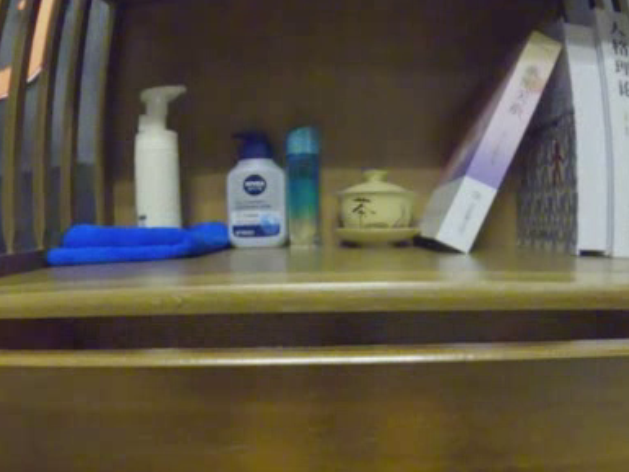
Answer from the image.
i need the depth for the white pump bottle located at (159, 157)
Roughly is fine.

Its depth is about 60 centimeters.

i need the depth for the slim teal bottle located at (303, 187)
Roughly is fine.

Its depth is about 63 centimeters.

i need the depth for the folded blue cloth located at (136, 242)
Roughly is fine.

Its depth is about 52 centimeters.

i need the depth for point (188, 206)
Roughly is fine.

Its depth is about 67 centimeters.

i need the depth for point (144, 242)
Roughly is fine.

Its depth is about 53 centimeters.

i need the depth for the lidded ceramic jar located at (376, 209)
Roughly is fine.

Its depth is about 55 centimeters.

